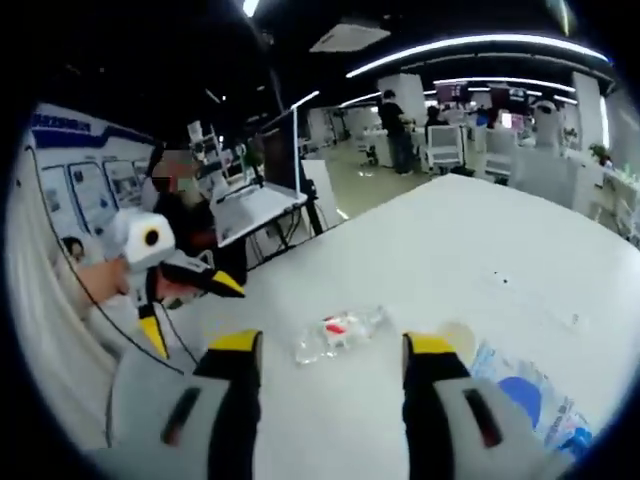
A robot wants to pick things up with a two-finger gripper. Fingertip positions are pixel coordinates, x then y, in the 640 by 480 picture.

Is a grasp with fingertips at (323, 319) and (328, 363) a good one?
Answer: Yes

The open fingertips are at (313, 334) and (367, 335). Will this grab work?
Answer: No

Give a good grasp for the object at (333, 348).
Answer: [[354, 352], [370, 308]]

